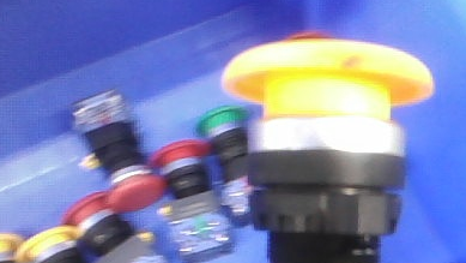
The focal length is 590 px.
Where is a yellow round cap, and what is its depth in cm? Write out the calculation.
Position in the image: (301, 77)
Opposite edges: (223, 76), (432, 80)
Apparent span = √((432 - 223)² + (80 - 76)²) = 209 px
Physical span ≈ 3.3 cm
Depth = focal length × physical span / apparent span = 590 × 3.3 / 209 = 9.3 cm
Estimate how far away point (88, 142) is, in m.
0.390
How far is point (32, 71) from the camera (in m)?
0.415
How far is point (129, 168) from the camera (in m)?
0.385
